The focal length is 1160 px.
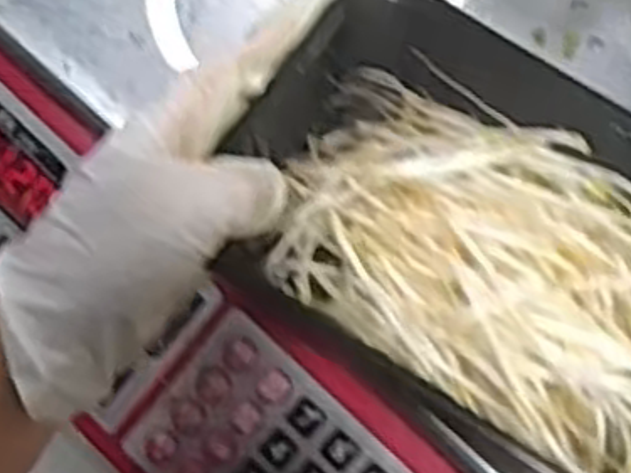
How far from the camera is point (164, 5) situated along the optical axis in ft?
1.559

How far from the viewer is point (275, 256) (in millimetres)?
417

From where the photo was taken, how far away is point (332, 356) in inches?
17.83

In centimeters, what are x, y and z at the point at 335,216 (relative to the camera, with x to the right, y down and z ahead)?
(0.7, -0.7, 41.6)

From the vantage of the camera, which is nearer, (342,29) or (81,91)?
(342,29)

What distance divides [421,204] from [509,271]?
0.125 feet

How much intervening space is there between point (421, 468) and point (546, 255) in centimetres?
10.3

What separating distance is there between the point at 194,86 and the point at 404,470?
174 millimetres

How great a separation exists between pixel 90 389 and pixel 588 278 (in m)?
0.167

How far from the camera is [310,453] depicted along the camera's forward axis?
0.454 m

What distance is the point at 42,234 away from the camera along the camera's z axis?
1.151ft

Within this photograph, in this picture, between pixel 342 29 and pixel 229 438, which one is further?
pixel 229 438

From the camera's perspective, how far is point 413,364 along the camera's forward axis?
39.3 cm

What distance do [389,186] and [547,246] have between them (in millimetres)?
58

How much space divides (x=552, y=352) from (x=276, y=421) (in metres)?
0.126

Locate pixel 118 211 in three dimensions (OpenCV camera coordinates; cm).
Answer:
(-5.8, -0.7, 34.2)

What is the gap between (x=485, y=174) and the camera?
408 mm

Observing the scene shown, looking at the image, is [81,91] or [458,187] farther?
[81,91]

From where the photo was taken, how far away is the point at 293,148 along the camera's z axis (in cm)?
42.2

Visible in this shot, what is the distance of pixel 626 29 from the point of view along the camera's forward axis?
48.2 centimetres

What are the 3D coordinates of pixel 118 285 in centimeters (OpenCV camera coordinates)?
(-5.9, 1.5, 34.3)
